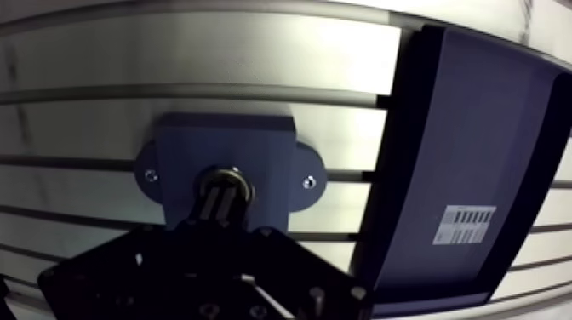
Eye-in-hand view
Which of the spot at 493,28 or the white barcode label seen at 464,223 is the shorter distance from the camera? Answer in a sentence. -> Of the spot at 493,28 and the white barcode label seen at 464,223, the lower depth value goes to the spot at 493,28.
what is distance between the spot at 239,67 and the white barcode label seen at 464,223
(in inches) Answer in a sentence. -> The distance from the spot at 239,67 to the white barcode label seen at 464,223 is 7.7 inches.
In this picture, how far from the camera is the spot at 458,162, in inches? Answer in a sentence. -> The camera sees the spot at 458,162 at a depth of 7.7 inches.
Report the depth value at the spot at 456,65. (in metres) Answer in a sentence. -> The range from the camera to the spot at 456,65 is 0.166 metres.
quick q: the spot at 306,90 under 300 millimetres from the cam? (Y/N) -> Y
